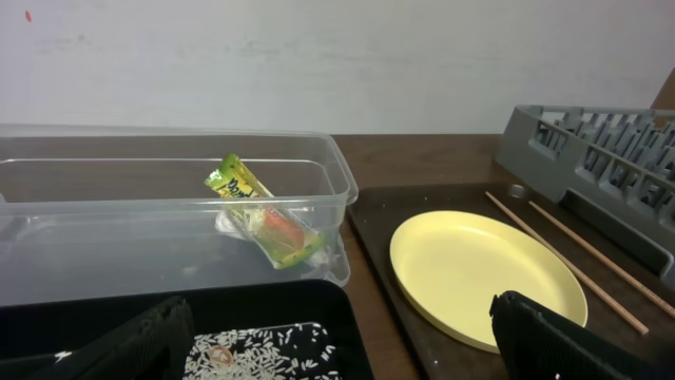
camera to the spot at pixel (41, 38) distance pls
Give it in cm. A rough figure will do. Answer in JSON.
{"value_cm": 45}
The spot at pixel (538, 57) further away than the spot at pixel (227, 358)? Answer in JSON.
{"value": true}
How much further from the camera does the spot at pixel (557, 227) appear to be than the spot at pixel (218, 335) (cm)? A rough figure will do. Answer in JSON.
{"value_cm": 18}
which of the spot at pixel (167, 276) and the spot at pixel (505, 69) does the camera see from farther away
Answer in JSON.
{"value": "spot at pixel (505, 69)"}
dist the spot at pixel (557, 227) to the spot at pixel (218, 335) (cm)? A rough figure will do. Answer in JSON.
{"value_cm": 43}
